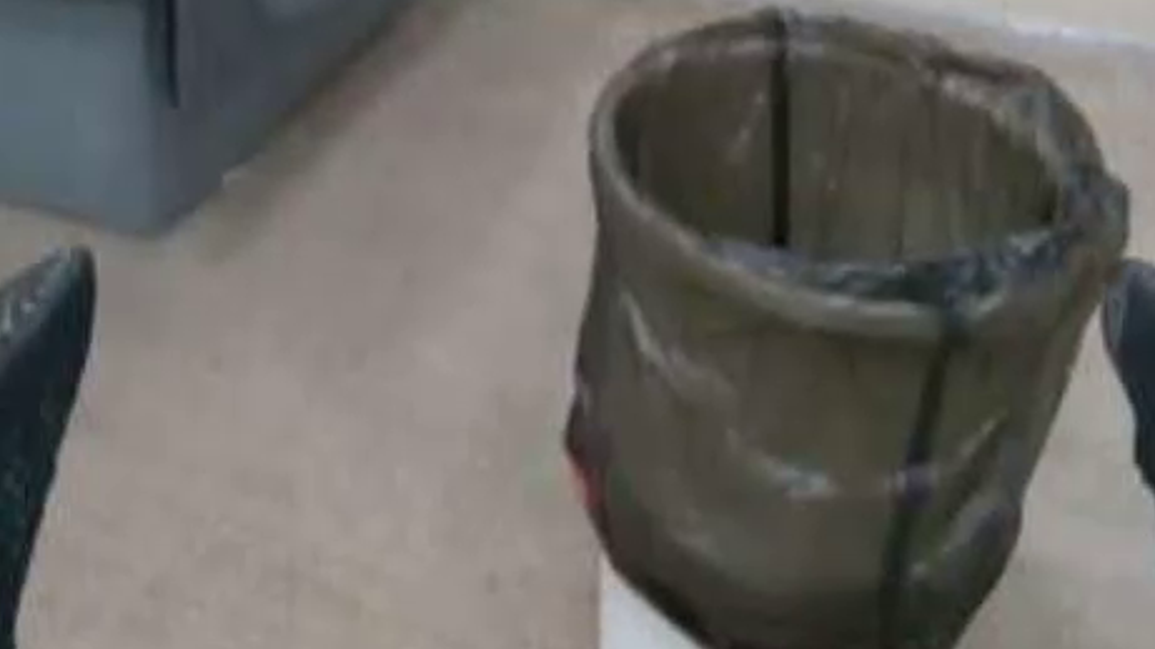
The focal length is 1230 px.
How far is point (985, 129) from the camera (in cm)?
65.0
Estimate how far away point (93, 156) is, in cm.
102.2
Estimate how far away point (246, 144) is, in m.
1.14
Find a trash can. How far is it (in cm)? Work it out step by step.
Pixel: (835, 422)
Edges: (579, 327), (1026, 498)
Size in pixels = √((1026 − 579)² + (498 − 327)²) = 479 px
True size ≈ 21.8 cm
Depth = focal length × true size ÷ size in pixels = 1230 × 21.8 ÷ 479 = 56.0 cm
